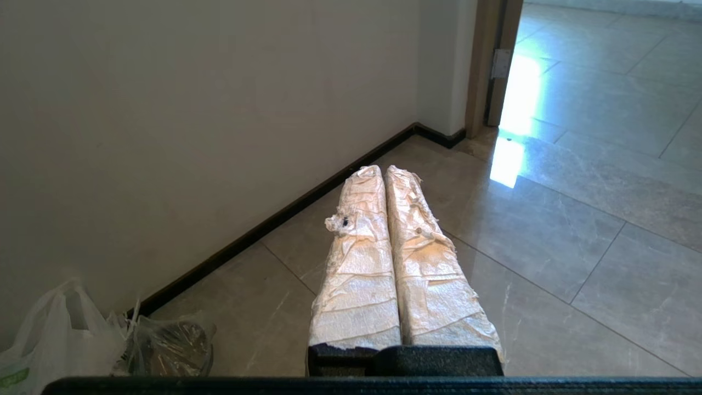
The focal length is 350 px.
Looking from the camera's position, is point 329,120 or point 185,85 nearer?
point 185,85

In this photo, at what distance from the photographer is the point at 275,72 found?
35.45 inches

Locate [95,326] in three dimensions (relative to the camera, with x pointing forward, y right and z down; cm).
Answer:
(76.6, -55.2, 27.2)

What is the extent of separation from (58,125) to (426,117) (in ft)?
3.667

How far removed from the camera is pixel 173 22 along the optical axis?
2.292 feet

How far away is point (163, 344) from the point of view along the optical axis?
78.7 cm

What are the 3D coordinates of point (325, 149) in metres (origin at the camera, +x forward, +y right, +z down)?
(1.149, -0.081, -0.164)

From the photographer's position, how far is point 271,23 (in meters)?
0.836

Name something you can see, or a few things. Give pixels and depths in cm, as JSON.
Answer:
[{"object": "black skirting", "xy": [275, 220], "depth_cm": 112.7}, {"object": "floor tiles", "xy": [549, 247], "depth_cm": 96.8}]

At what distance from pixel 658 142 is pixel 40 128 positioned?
177.4 cm

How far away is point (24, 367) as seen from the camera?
670mm

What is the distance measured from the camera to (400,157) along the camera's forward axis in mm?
1346

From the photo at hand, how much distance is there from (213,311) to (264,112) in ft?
1.768

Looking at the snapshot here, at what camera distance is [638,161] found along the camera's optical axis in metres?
1.186

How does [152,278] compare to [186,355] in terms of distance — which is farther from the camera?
[152,278]

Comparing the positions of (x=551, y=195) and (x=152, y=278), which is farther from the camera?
(x=551, y=195)

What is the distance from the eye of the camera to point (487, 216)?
1076 mm

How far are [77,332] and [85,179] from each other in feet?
1.040
